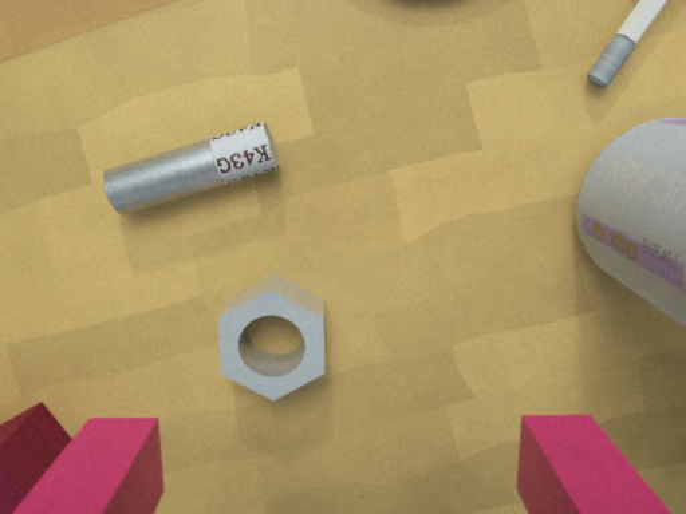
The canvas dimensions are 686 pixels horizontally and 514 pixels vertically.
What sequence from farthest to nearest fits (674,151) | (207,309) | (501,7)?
1. (207,309)
2. (501,7)
3. (674,151)

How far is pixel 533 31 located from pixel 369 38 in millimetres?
49

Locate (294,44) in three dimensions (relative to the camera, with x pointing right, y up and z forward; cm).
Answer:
(-1.4, 6.3, 18.1)

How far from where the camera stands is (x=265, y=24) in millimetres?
180

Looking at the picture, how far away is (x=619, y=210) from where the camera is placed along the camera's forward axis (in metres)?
0.163

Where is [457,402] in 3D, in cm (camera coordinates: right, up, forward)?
(4.0, -5.1, 21.4)

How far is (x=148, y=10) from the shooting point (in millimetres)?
178

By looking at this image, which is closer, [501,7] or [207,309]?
[501,7]

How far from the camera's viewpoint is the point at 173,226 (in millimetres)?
196

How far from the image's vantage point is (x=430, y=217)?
0.196 metres

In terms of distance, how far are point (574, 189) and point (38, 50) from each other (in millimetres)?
168

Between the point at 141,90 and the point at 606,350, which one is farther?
the point at 606,350

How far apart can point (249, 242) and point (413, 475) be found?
0.338ft

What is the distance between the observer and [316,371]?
0.191 m

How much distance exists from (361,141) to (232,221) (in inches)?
1.88

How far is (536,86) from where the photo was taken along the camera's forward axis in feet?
0.609

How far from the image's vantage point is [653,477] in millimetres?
223
